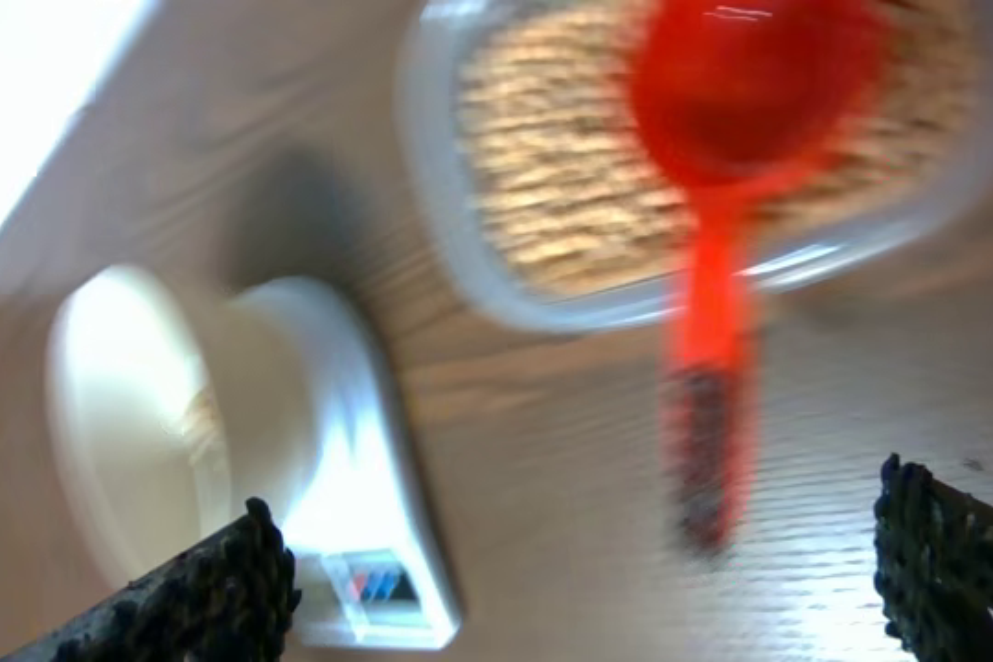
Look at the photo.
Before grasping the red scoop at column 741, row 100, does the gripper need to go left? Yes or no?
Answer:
no
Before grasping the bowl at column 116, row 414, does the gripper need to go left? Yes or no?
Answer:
yes
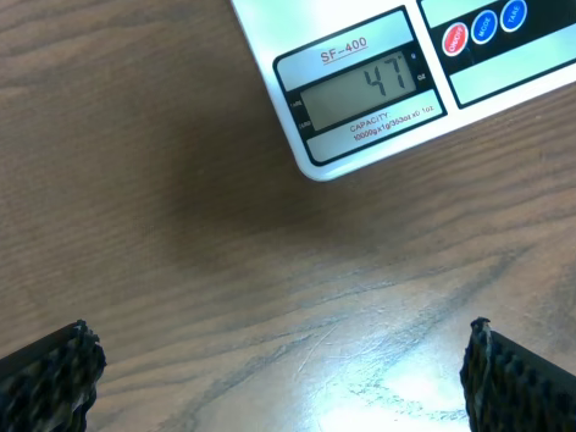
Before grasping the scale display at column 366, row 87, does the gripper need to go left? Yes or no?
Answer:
no
